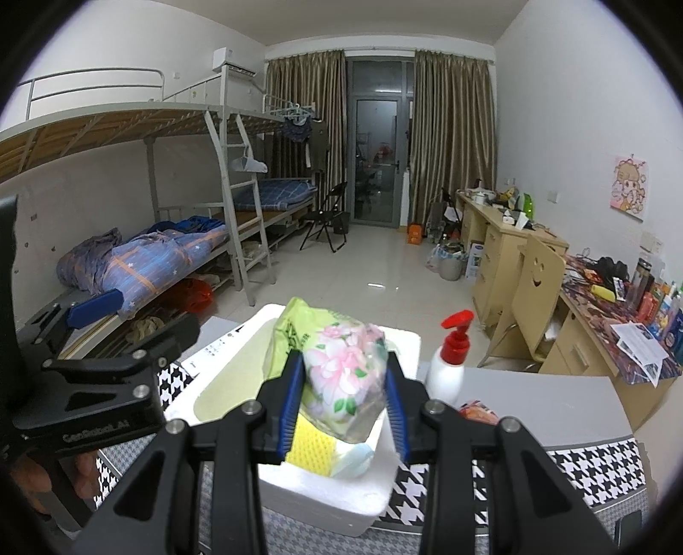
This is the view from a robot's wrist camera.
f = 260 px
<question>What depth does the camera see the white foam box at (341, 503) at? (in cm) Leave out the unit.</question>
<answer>11.2</answer>
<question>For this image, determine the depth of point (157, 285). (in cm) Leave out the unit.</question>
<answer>104.4</answer>
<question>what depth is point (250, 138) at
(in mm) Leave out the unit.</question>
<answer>3114</answer>
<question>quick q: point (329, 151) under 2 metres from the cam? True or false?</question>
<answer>False</answer>
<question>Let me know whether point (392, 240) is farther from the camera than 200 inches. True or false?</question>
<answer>False</answer>
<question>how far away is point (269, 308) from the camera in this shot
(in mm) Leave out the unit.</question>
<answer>284</answer>
